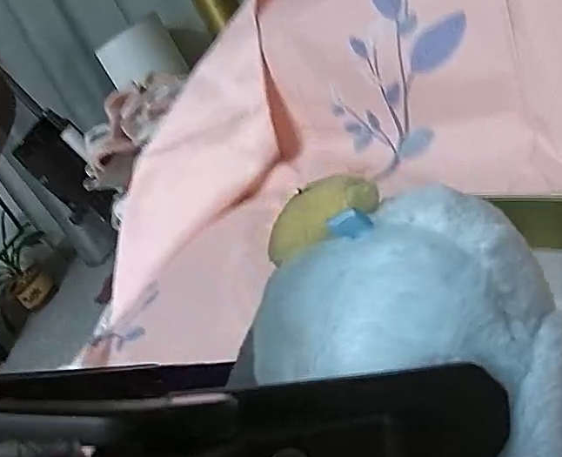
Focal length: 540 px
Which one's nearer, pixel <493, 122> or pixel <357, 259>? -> Going with pixel <357, 259>.
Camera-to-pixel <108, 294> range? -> Close to 180.3 cm.
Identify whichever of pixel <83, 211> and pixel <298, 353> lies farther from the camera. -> Pixel <83, 211> sits farther back.
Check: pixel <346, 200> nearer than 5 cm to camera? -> Nope
